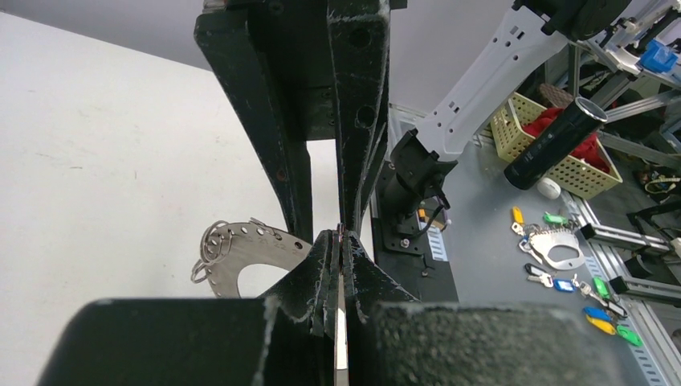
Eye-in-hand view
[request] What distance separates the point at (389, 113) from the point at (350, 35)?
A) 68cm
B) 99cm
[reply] A
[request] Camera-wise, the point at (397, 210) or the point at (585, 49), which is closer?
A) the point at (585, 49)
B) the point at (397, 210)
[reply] B
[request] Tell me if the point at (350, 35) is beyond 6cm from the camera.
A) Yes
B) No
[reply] A
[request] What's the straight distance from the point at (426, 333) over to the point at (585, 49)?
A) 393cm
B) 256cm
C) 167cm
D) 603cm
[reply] B
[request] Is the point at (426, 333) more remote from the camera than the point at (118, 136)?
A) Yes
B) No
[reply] B
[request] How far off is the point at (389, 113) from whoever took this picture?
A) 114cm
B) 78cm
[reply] B
